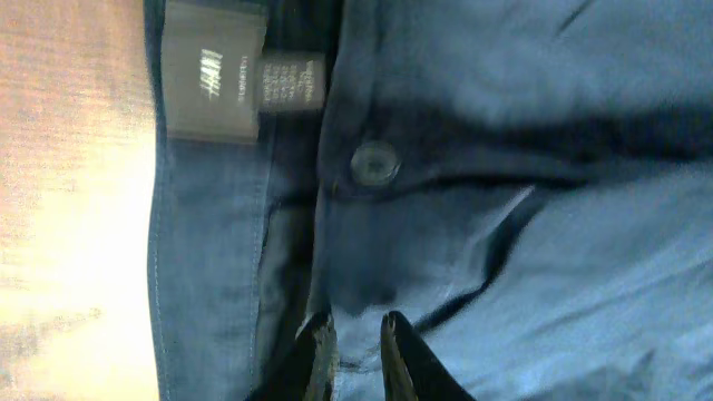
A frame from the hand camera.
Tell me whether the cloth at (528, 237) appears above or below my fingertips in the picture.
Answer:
above
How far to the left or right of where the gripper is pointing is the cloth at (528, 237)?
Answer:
right 7.5 centimetres
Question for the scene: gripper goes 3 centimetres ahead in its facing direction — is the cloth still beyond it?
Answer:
yep
